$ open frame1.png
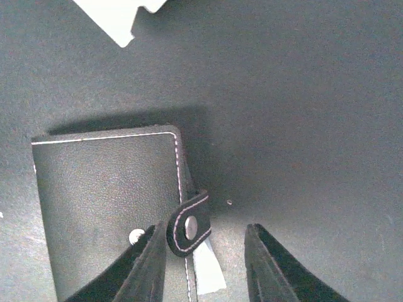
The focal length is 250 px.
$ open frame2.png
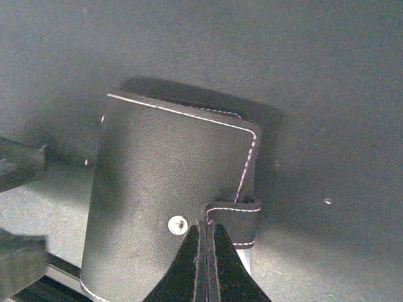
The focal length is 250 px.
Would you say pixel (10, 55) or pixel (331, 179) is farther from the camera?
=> Pixel (10, 55).
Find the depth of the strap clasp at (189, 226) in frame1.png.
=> I'd estimate 10.2 centimetres.
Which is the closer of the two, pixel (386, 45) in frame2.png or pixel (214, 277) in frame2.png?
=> pixel (214, 277) in frame2.png
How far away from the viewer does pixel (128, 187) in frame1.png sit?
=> 11.9 centimetres.
